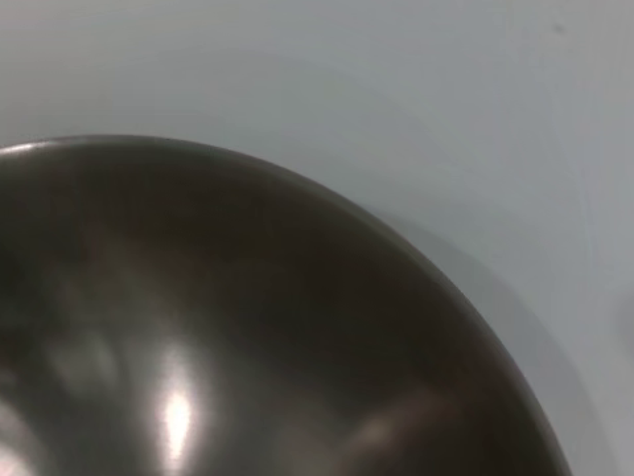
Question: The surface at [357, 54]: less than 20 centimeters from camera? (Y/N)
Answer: N

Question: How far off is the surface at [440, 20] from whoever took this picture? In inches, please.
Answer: 12.5 inches

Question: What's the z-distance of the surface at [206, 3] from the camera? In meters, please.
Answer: 0.329 meters

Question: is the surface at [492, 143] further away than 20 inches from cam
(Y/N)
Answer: N

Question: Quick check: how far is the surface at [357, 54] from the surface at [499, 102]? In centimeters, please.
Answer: 5.9 centimeters

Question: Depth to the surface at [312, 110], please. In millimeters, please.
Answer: 304 millimeters

